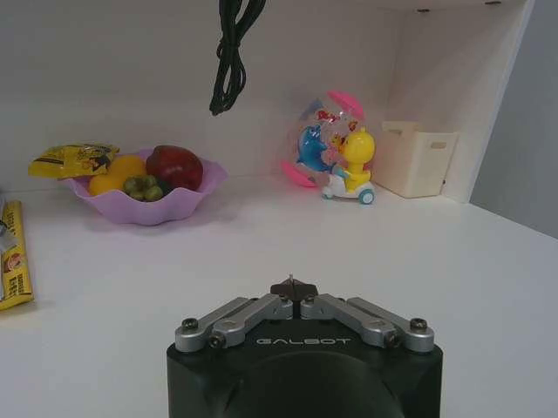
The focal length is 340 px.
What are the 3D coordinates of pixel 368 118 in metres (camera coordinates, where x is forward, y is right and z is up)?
(0.758, 0.207, 0.206)

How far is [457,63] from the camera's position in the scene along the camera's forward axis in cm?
60.6

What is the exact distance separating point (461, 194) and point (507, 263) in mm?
233

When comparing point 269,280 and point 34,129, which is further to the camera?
point 34,129

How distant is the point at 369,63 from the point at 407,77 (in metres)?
0.086

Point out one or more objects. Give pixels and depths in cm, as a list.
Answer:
- plastic toy [357,154]: 55.2 cm
- purple fruit bowl [145,212]: 41.0 cm
- beige box [420,159]: 59.9 cm

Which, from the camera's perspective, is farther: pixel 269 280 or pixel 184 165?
pixel 184 165

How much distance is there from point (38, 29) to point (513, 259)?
69.9cm

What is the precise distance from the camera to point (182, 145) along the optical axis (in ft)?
1.976

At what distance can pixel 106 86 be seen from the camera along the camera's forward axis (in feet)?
1.696

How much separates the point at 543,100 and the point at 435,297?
73.0cm

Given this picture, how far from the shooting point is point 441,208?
1.953ft

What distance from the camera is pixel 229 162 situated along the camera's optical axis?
654 millimetres

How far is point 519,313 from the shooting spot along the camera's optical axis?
0.333 m

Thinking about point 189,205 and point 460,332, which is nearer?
point 460,332

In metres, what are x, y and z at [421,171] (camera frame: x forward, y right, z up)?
(0.610, 0.263, 0.073)

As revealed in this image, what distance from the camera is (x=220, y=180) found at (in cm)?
48.3

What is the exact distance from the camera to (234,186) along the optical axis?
0.616m
